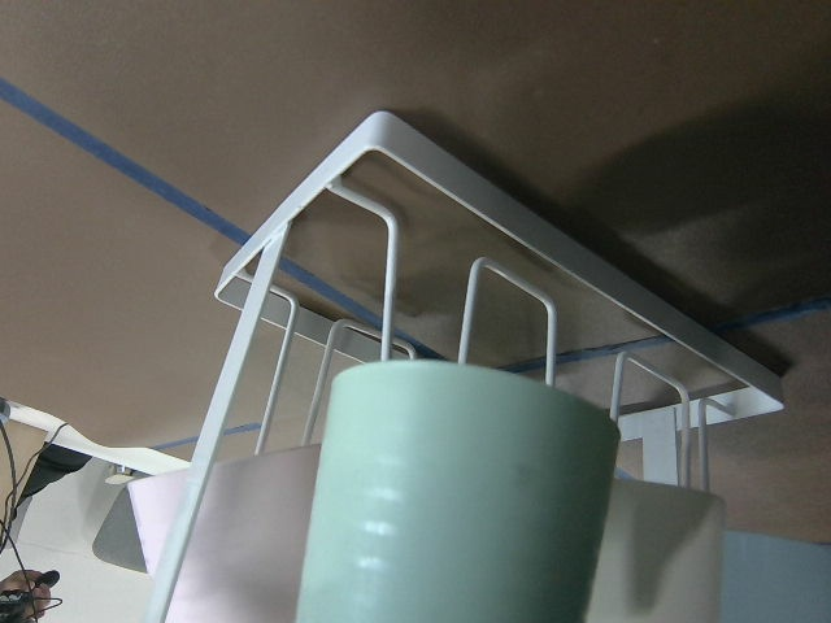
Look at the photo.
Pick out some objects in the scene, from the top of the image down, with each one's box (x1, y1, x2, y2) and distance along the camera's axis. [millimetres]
1. white metal rack: [145, 112, 782, 623]; 187 mm
2. green cup: [297, 361, 619, 623]; 120 mm

